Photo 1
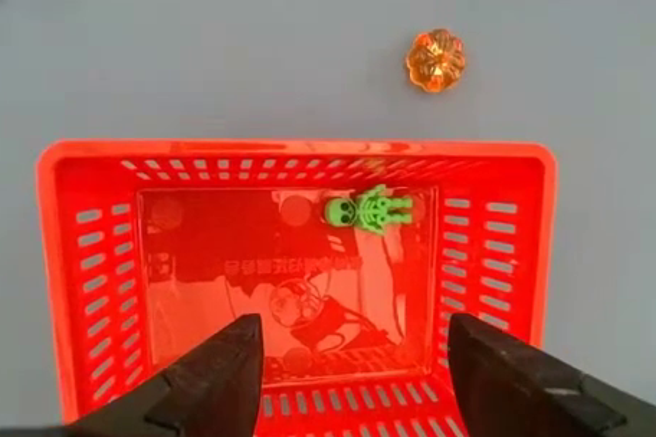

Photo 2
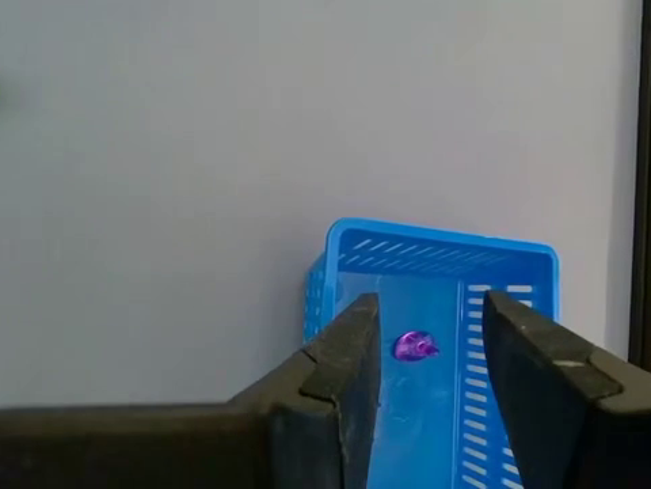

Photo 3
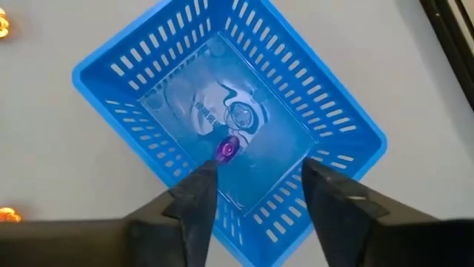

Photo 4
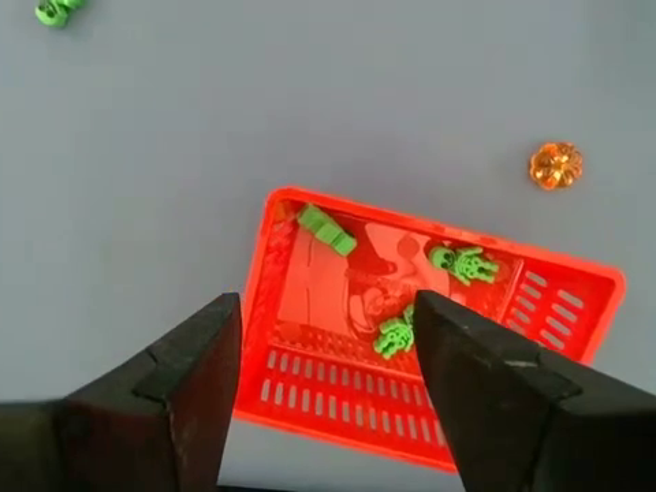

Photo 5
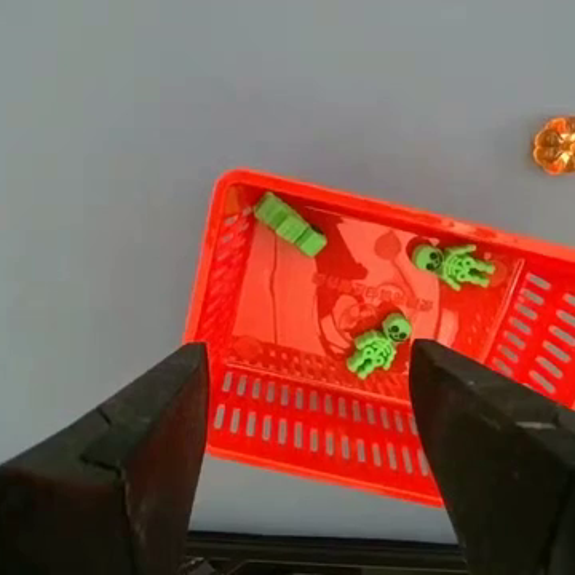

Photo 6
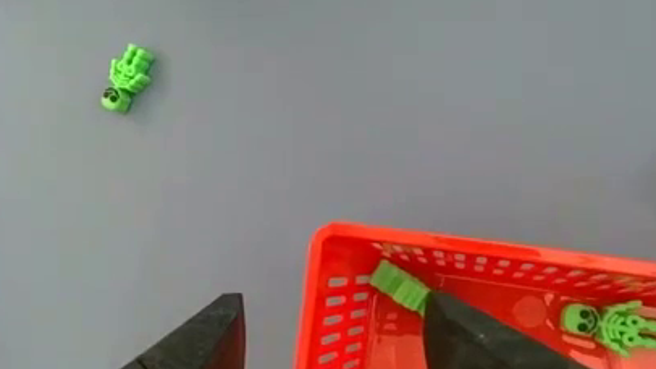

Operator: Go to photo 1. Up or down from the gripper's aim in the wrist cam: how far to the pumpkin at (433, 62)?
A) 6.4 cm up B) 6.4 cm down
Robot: A) 6.4 cm up
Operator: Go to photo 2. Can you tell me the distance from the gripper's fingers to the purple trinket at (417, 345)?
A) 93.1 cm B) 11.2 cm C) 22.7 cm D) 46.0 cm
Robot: B) 11.2 cm
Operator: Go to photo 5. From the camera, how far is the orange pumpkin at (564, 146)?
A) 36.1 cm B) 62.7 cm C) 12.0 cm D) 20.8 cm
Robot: D) 20.8 cm
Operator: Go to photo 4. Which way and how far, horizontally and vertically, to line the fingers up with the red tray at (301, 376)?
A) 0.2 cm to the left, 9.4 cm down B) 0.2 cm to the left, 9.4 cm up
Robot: A) 0.2 cm to the left, 9.4 cm down
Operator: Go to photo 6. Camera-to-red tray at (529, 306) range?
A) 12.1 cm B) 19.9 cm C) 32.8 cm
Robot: B) 19.9 cm
